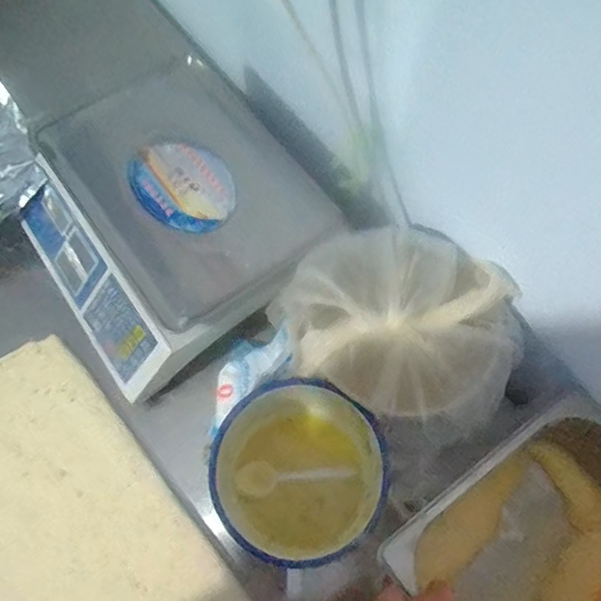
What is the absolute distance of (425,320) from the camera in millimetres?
495

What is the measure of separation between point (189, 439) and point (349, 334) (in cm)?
23.6

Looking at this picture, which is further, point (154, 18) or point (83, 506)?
point (154, 18)

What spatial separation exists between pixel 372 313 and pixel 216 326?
7.23 inches

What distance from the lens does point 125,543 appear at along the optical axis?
55.1cm

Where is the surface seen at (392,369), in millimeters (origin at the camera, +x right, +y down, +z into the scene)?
(87, 66, 489)

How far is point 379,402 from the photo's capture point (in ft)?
1.613

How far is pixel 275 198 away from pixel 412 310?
0.726 ft

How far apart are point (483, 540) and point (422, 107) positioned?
18.06 inches

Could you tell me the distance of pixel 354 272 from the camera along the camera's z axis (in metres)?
0.519

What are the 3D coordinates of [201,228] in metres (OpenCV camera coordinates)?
(-0.113, -0.082, 0.599)

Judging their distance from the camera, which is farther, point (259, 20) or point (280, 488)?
point (259, 20)

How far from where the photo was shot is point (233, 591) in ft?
1.760

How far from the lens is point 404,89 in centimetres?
51.7

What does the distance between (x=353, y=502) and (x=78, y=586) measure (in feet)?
0.990

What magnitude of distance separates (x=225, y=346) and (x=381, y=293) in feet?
0.738

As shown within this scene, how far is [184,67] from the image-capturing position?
0.684 meters

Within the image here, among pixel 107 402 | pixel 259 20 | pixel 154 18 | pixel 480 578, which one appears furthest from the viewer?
pixel 154 18

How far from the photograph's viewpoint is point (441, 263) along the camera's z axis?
51.7 centimetres

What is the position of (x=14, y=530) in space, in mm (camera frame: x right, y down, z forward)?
(-314, 253, 566)

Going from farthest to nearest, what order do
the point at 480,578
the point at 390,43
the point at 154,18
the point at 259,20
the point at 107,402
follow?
the point at 154,18 → the point at 259,20 → the point at 107,402 → the point at 480,578 → the point at 390,43

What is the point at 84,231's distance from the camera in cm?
61.8
